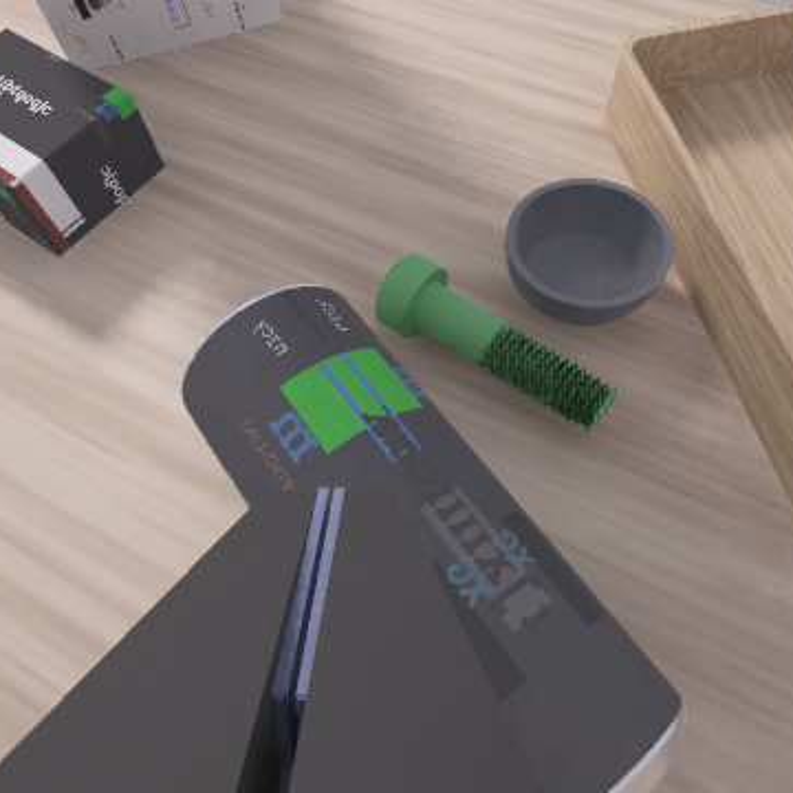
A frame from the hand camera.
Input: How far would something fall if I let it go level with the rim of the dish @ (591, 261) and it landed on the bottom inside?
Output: About 1.8 cm.
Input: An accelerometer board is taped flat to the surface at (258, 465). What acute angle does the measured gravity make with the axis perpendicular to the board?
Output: About 46 degrees.
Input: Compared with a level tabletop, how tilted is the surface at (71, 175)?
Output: About 90 degrees.
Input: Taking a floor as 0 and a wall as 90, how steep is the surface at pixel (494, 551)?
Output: About 23 degrees.
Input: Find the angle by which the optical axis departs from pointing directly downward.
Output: About 27 degrees.
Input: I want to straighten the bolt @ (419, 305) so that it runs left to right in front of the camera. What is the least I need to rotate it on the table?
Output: About 38 degrees.
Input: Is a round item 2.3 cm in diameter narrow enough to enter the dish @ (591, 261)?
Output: Yes.
